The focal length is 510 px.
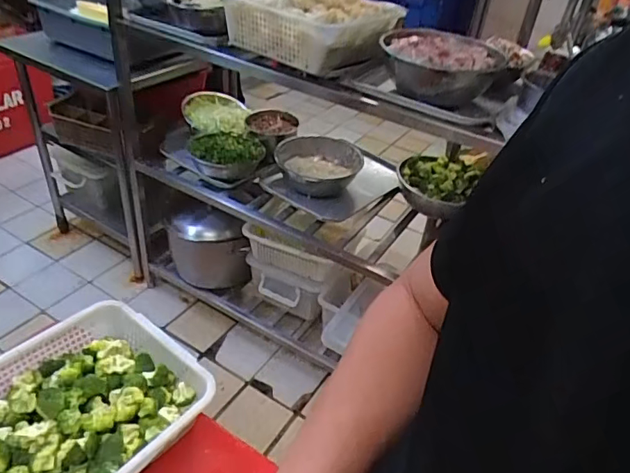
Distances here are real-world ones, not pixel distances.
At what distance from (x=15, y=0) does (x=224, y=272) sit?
177.8 cm

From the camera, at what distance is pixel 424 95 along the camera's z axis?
110.4 centimetres

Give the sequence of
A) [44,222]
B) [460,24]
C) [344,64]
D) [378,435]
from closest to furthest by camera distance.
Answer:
[378,435] < [344,64] < [44,222] < [460,24]

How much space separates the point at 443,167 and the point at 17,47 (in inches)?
51.19

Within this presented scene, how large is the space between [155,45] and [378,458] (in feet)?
4.168

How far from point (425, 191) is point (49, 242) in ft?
4.833

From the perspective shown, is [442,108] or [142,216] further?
[142,216]

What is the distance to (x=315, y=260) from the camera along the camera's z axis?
5.036 feet

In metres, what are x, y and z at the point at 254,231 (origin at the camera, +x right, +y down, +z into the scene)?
(-0.182, -0.015, 1.522)

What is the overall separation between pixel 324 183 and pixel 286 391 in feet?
2.219

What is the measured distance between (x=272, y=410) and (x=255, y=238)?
54.1 cm

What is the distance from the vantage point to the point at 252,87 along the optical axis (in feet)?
8.714

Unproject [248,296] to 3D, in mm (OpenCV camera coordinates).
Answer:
(-242, 217, 1834)

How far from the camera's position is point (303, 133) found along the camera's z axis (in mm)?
1592

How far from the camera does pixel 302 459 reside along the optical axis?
0.397 m

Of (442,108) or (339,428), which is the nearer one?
(339,428)

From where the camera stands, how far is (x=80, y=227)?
203.2 centimetres

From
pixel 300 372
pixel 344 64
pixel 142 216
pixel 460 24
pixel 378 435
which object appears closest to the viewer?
pixel 378 435

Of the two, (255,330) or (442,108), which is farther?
(255,330)

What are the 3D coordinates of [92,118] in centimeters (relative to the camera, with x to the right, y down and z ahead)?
(-69.2, -36.6, 156.8)

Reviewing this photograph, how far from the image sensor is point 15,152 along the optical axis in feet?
7.321

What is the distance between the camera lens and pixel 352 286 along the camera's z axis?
5.419 ft

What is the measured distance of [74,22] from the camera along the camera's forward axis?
1442 mm
